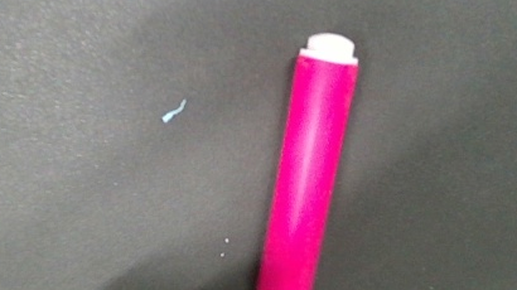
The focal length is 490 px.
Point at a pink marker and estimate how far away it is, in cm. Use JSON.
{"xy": [327, 68], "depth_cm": 12.5}
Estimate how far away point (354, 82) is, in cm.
13.2
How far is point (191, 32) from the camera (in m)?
0.131
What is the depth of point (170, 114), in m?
0.137
